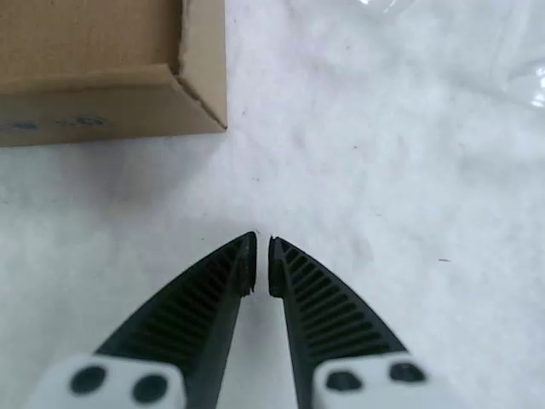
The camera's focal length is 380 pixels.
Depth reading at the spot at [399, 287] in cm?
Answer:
Around 14.4 centimeters.
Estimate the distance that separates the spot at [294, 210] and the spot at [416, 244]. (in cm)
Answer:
Around 4.8 centimeters.
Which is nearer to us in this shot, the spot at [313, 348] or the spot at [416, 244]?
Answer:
The spot at [313, 348].
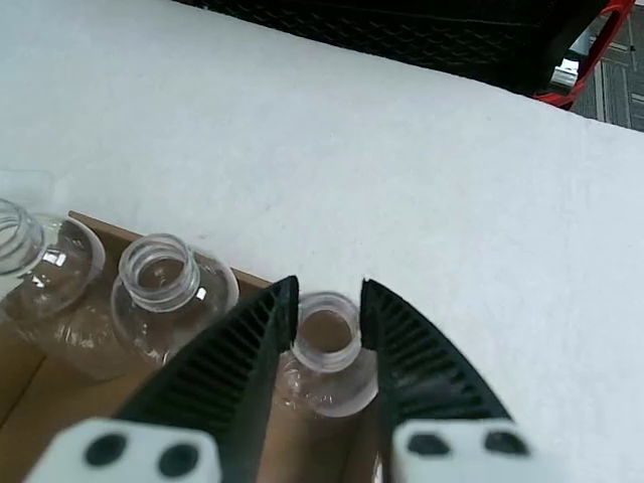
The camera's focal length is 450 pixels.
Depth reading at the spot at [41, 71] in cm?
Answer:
Around 33.0 centimeters.
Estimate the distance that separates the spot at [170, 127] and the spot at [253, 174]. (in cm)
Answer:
Around 6.8 centimeters.
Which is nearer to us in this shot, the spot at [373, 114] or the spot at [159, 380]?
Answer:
The spot at [159, 380].
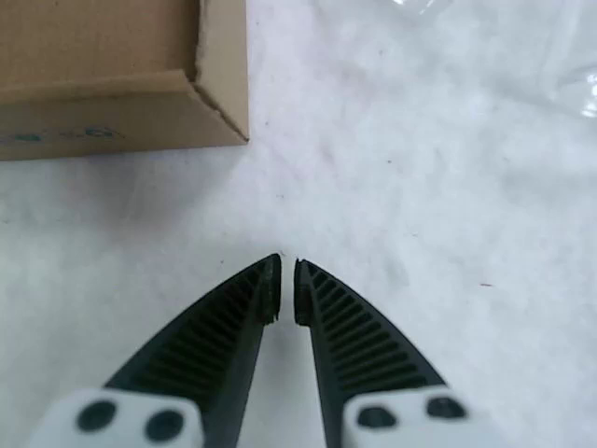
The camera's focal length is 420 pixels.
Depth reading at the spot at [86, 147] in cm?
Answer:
Around 15.1 centimeters.
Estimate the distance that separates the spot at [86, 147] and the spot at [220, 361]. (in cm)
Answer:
Around 10.2 centimeters.
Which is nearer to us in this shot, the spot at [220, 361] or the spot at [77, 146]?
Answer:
The spot at [220, 361].
